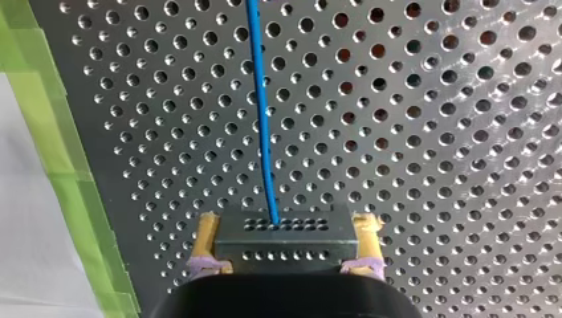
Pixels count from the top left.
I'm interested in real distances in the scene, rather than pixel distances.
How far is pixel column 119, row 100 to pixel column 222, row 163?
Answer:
Approx. 82 millimetres.
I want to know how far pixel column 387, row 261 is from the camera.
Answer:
Approx. 310 millimetres.
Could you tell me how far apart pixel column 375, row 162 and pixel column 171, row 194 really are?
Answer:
Approx. 155 millimetres.
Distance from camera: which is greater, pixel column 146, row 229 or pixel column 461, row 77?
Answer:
Pixel column 146, row 229.
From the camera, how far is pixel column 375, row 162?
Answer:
Approx. 271 millimetres.
